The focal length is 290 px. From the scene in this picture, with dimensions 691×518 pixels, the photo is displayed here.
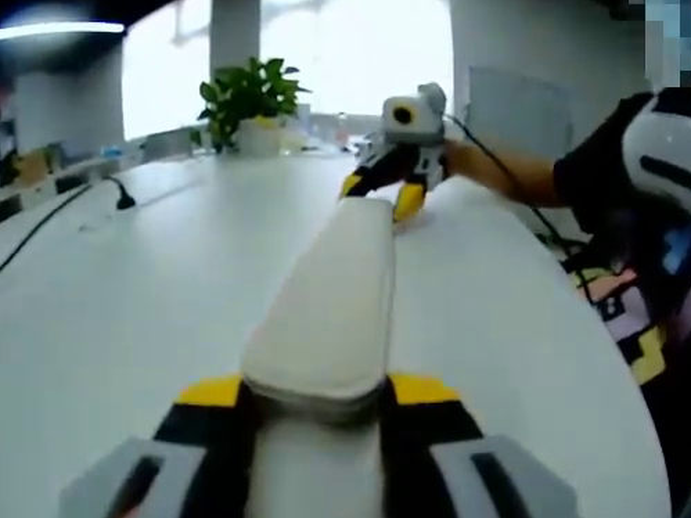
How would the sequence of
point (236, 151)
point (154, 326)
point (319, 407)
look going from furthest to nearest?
1. point (236, 151)
2. point (154, 326)
3. point (319, 407)

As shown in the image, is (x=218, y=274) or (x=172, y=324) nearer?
(x=172, y=324)

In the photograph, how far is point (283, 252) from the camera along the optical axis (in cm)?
24.1

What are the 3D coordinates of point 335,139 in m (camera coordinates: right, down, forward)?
(-0.038, -0.558, 1.275)

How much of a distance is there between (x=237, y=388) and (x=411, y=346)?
3.64 inches

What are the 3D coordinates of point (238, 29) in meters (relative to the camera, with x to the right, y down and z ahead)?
(-0.978, -2.229, 2.021)

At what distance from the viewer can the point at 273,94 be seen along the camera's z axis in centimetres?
86.0

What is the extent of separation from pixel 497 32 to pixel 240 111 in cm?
228.0

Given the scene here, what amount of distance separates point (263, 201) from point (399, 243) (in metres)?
0.211

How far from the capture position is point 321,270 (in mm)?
164

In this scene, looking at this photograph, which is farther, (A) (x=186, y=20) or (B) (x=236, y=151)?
(A) (x=186, y=20)

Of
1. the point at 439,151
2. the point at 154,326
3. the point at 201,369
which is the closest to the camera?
the point at 201,369

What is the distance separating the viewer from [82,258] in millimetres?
214

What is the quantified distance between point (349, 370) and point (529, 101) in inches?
100.87

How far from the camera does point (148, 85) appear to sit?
2420 millimetres

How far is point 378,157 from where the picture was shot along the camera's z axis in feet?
1.136

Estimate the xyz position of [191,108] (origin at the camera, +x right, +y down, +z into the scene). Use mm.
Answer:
(-1626, -1624, 2502)

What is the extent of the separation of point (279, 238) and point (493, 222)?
263 mm

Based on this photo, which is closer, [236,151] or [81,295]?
[81,295]

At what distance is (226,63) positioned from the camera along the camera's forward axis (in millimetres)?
2199

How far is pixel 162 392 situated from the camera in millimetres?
105

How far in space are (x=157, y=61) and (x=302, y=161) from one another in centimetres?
328.3

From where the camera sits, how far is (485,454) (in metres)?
0.056
